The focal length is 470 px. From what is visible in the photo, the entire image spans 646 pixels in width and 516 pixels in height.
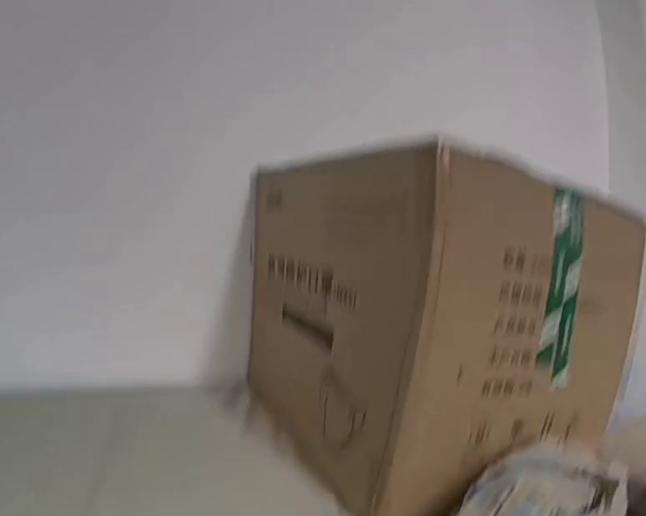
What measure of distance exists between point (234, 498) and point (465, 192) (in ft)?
1.636

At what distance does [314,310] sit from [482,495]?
15.21 inches

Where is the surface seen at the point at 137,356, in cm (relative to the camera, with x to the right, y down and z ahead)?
(-40.2, 21.1, 96.6)

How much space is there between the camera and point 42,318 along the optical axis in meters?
0.863

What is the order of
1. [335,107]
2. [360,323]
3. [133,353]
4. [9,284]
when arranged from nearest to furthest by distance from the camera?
[360,323] → [9,284] → [133,353] → [335,107]

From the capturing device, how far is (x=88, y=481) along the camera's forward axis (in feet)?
1.829

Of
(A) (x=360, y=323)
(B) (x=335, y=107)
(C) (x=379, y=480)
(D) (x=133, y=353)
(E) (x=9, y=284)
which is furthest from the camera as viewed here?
(B) (x=335, y=107)

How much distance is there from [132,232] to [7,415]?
0.458 meters

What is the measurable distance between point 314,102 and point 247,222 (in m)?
0.322

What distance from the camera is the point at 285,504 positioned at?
1.984ft

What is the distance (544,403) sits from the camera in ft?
2.239

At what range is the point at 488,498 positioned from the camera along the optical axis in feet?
1.808

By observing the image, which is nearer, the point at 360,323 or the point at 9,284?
the point at 360,323

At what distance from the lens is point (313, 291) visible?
0.795 meters

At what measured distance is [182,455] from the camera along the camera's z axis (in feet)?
2.277

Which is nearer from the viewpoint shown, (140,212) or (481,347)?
(481,347)

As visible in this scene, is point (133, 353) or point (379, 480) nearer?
point (379, 480)

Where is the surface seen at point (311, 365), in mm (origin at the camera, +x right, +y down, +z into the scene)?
(-16, 175, 783)

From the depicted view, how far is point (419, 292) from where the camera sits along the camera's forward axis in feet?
1.825

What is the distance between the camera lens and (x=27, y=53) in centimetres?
80.6

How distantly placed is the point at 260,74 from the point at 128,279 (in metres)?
0.542

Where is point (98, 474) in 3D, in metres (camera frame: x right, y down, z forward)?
(-0.318, 0.315, 0.583)

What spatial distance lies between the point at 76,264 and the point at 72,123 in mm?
299
